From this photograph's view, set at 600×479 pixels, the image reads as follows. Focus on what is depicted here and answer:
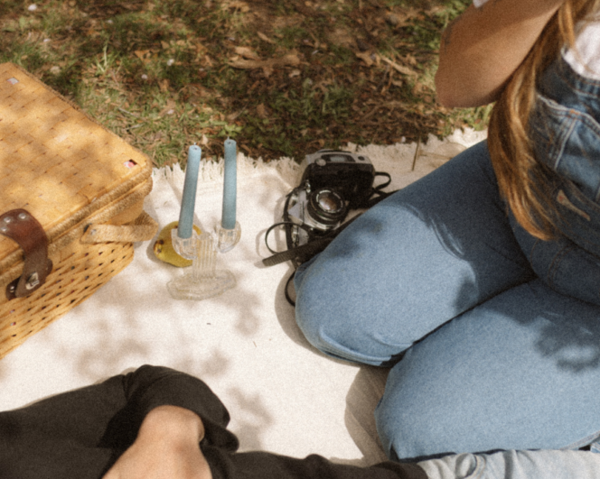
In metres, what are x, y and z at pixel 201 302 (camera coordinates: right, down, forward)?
(-0.35, 0.23, 2.57)

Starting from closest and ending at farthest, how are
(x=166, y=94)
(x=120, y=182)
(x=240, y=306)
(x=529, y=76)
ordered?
(x=529, y=76) < (x=120, y=182) < (x=240, y=306) < (x=166, y=94)

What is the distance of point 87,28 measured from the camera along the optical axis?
3446 millimetres

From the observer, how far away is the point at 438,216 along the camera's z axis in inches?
92.1

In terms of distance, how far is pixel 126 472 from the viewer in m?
1.66

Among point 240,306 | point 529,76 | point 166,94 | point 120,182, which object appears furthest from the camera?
point 166,94

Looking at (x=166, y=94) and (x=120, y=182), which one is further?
(x=166, y=94)

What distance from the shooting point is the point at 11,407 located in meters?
2.25

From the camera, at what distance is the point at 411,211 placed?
2.38 metres

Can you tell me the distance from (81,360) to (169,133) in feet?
3.70

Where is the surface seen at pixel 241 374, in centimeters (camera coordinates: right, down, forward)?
(-20, 46, 243)

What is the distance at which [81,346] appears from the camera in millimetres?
2415

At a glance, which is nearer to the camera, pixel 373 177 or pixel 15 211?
pixel 15 211

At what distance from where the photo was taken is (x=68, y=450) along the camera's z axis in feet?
5.63

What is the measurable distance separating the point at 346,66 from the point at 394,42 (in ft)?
1.10

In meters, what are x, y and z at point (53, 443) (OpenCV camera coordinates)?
(-0.59, 0.49, 1.72)

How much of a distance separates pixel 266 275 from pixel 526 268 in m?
0.94

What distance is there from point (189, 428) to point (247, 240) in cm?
106

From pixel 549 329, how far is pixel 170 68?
2.13 metres

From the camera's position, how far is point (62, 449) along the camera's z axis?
1710mm

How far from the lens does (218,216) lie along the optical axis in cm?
279

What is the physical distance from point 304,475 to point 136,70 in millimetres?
2199

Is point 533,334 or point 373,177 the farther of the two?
point 373,177
